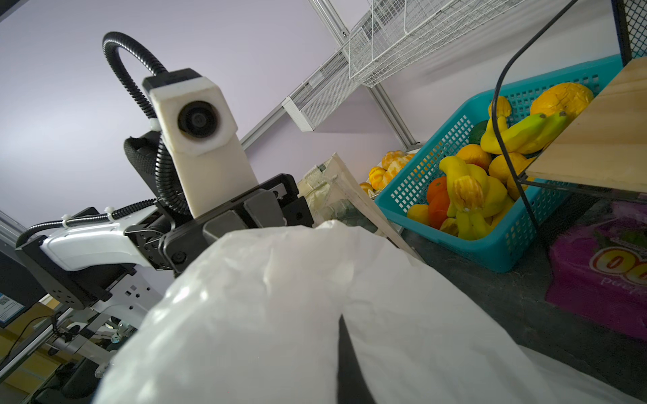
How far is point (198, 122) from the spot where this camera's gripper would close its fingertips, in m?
0.12

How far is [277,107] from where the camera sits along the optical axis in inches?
27.67

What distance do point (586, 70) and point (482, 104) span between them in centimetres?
16.7

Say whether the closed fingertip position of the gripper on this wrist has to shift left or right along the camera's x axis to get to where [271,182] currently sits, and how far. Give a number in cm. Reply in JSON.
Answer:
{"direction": "left", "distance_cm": 4.4}

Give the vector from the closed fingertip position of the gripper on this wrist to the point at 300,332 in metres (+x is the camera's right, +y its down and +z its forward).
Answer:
(-0.007, -0.011, -0.026)

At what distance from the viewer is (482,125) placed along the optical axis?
1.603ft

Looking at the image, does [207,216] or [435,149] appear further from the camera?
[435,149]

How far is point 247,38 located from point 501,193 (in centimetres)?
74.3

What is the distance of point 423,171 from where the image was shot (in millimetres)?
515

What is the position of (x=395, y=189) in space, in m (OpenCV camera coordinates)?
(0.148, -0.011, 0.495)

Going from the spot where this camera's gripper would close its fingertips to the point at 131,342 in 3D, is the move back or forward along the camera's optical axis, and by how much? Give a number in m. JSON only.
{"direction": "back", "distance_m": 0.033}

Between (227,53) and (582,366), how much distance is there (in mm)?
888

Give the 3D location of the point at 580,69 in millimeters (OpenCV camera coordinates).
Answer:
(392, -182, 350)

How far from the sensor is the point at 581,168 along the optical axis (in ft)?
0.58

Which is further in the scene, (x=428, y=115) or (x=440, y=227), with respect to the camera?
(x=428, y=115)

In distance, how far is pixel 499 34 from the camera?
16.37 inches

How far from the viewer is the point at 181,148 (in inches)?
5.10

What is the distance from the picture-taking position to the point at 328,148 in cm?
79.1

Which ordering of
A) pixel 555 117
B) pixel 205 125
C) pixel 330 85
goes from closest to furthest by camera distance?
pixel 205 125, pixel 555 117, pixel 330 85

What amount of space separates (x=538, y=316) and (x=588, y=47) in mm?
379

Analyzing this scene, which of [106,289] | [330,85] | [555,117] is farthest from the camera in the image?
[330,85]

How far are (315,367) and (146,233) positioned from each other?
26.6 cm

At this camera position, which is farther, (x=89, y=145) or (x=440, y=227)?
(x=89, y=145)

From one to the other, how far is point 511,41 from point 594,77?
13.5cm

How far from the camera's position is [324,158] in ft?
2.60

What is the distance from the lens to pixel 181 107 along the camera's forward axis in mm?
121

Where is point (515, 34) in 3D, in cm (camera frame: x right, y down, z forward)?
(33.0, -26.4, 39.7)
